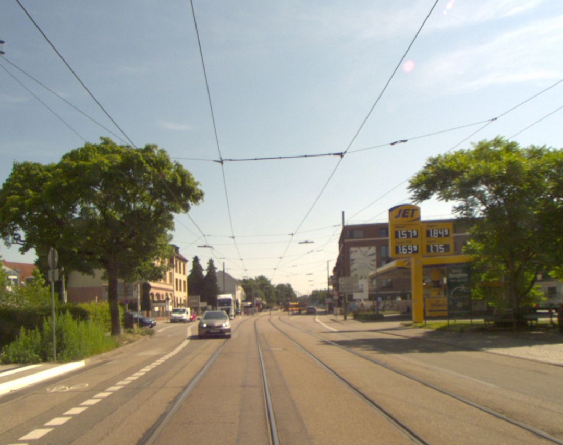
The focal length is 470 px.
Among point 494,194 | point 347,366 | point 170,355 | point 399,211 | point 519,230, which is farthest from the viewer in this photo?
point 399,211

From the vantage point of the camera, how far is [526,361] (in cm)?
1319

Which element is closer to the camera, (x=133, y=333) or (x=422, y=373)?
(x=422, y=373)

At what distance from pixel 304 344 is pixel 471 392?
39.0ft

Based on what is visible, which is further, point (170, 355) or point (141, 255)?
point (141, 255)

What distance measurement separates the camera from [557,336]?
2006cm

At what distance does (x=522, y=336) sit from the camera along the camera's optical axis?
2005 centimetres

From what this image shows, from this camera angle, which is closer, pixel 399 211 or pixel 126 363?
pixel 126 363

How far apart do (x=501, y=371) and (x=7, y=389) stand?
11455 mm

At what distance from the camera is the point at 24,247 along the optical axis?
18912 millimetres

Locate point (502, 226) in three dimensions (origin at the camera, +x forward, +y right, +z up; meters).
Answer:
(19.20, 8.38, -0.33)

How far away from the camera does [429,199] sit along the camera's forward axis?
24.1 meters

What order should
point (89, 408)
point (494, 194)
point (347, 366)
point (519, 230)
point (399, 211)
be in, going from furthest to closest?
point (399, 211)
point (519, 230)
point (494, 194)
point (347, 366)
point (89, 408)

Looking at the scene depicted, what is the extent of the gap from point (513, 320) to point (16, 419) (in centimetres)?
2132

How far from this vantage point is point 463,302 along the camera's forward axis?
24933 millimetres

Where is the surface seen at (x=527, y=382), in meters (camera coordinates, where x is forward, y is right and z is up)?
(9.76, 5.03, -3.33)

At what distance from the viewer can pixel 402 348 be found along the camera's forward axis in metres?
17.4

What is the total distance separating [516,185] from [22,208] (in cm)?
1926

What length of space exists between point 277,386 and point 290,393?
958mm

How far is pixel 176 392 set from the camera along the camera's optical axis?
887cm

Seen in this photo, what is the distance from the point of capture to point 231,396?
8.62 m

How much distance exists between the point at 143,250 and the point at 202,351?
8175 millimetres

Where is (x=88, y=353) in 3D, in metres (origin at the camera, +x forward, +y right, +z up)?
(14.83, -6.45, -4.35)
